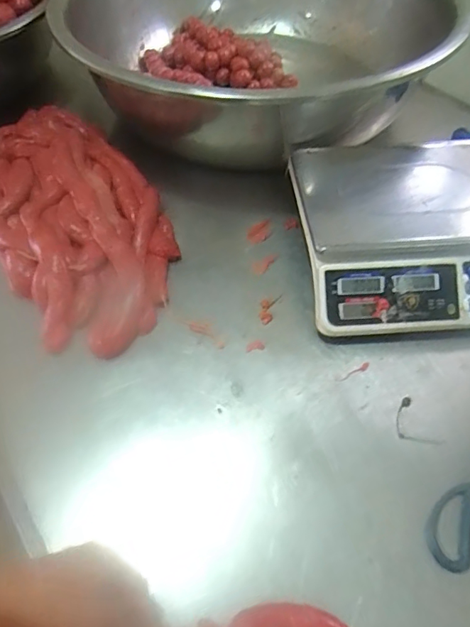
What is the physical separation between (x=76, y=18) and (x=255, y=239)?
1.922 feet

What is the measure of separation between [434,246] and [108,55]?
2.514ft

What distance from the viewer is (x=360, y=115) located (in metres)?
0.804

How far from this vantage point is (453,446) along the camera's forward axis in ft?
2.013

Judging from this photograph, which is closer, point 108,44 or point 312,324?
point 312,324

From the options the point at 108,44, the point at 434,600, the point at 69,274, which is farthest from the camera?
the point at 108,44

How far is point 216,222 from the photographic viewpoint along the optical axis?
0.856m

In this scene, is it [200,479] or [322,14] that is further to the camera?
[322,14]

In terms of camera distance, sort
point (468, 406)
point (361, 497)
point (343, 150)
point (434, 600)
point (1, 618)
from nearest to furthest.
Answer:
point (1, 618) < point (434, 600) < point (361, 497) < point (468, 406) < point (343, 150)

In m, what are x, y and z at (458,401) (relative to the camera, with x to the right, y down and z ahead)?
(0.287, 0.112, 0.651)

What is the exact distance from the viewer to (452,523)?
561mm

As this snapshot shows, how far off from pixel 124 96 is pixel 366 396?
0.590m

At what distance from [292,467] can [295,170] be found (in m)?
0.454

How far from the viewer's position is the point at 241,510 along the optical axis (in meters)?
0.598

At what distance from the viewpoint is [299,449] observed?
61.8cm

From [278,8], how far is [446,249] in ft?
2.819

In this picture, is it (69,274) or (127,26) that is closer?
(69,274)

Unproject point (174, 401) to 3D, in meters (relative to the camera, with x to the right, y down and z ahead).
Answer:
(-0.079, 0.113, 0.643)

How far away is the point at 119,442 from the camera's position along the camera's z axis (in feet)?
2.071

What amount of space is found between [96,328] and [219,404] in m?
0.203

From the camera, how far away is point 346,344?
692 millimetres

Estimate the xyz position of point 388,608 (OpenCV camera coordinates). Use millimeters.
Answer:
(157, 301, 529)

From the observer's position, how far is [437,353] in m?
0.697
